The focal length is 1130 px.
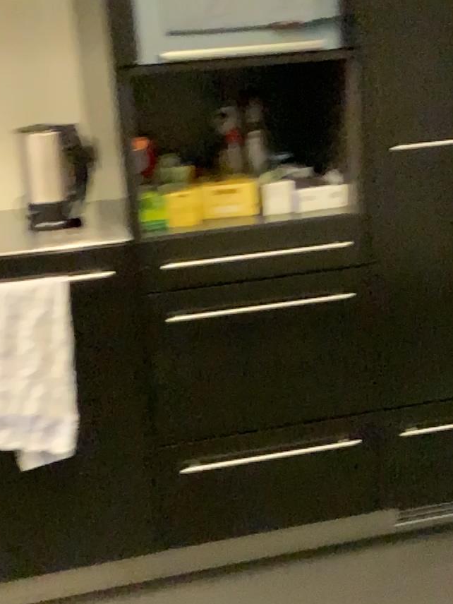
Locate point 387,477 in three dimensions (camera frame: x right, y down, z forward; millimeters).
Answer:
(420, 457, 2908)

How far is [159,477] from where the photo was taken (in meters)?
2.73

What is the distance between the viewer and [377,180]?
271 centimetres

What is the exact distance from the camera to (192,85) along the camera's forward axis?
3180 millimetres

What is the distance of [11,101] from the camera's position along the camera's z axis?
3.03 metres

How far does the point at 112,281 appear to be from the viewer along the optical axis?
102 inches

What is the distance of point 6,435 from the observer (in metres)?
2.55

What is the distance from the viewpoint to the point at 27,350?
254 cm

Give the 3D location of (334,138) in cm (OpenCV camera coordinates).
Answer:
(26, -39, 268)

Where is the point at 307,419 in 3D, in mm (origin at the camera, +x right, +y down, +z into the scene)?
(204, 293, 2799)

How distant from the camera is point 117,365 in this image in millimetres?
2640

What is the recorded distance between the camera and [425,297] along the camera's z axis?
281 centimetres
